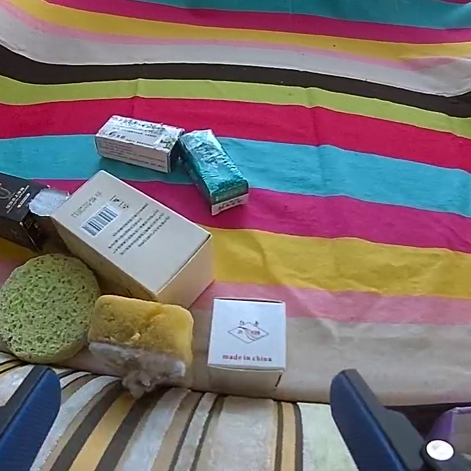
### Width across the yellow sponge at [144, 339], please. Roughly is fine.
About 49 mm.

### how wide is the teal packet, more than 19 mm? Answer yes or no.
Yes.

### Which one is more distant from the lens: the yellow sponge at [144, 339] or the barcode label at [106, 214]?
The barcode label.

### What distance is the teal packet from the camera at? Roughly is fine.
About 273 mm.

